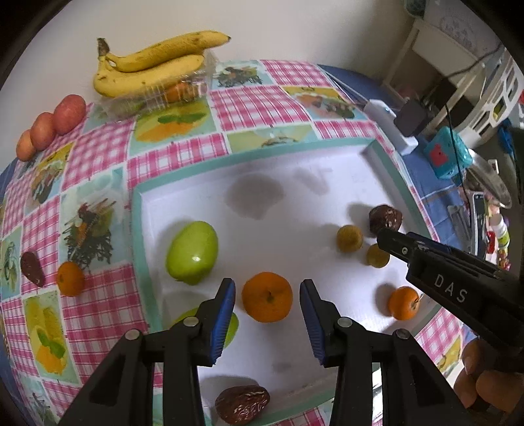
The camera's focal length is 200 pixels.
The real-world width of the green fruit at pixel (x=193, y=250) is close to 3.6 centimeters.
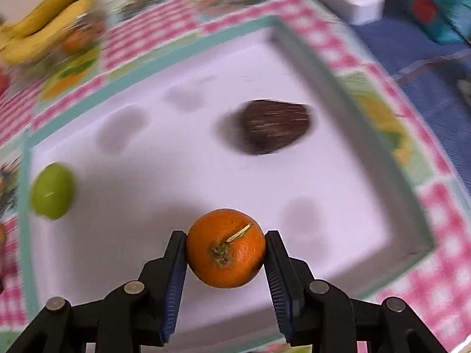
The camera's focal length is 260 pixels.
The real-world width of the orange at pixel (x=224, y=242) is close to 3.3 centimeters.
